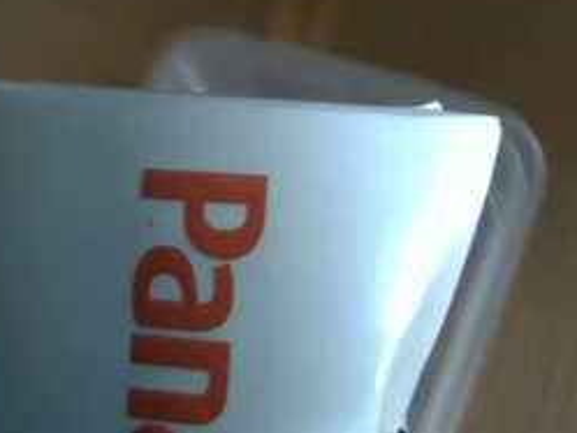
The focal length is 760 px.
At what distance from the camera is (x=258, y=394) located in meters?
0.065

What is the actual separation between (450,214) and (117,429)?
0.112ft

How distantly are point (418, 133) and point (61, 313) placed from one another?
0.034 metres

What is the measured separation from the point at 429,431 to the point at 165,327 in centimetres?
26.5

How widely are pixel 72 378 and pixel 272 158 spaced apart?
0.025 metres

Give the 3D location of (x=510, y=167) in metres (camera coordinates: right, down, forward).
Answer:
(0.095, -0.022, 0.348)

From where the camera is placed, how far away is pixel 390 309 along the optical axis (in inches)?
2.66

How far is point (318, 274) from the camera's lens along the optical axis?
64 mm

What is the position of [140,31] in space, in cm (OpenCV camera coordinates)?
(-8.0, -10.0, 39.5)

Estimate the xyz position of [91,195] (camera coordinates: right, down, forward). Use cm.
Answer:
(-1.6, -0.2, 6.1)

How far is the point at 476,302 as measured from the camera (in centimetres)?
32.8

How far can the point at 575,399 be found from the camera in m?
0.311

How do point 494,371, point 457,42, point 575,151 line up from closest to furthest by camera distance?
point 494,371
point 575,151
point 457,42

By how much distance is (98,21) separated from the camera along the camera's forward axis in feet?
1.311

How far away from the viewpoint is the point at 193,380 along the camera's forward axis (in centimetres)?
6.3

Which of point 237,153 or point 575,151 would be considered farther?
point 575,151

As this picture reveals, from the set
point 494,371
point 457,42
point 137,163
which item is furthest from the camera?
point 457,42

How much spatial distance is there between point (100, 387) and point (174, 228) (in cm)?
1.5

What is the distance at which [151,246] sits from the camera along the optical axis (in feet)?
0.201

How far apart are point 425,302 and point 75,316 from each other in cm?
3.1

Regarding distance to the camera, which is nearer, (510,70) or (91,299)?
(91,299)

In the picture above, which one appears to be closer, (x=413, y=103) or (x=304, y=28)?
(x=413, y=103)

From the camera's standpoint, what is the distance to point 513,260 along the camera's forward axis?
333 mm
